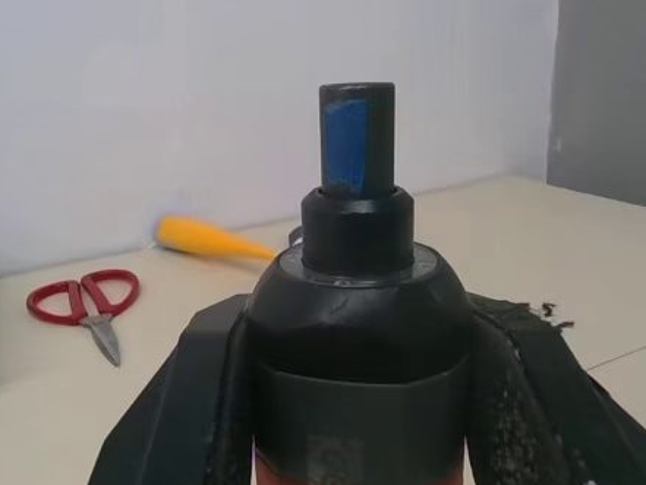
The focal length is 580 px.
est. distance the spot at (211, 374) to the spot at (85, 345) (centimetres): 36
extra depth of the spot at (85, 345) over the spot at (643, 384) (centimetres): 7
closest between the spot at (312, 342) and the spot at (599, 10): spot at (312, 342)
